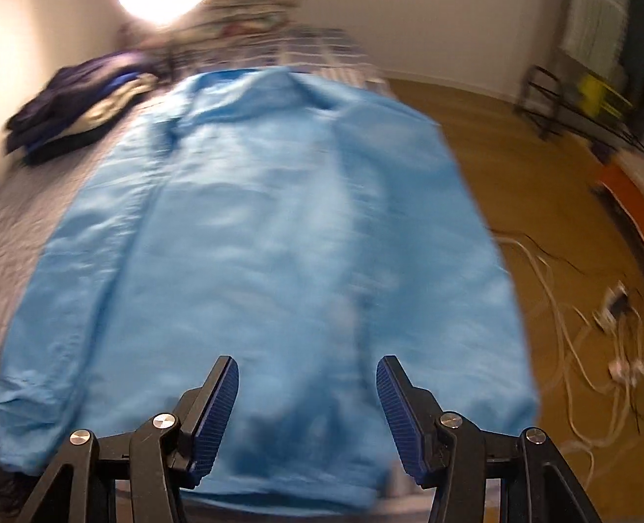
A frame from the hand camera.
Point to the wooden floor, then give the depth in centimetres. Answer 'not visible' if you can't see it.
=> (510, 164), 108.9 cm
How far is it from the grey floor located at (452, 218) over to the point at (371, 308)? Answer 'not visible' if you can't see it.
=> not visible
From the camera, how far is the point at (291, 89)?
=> approximately 48.6 cm
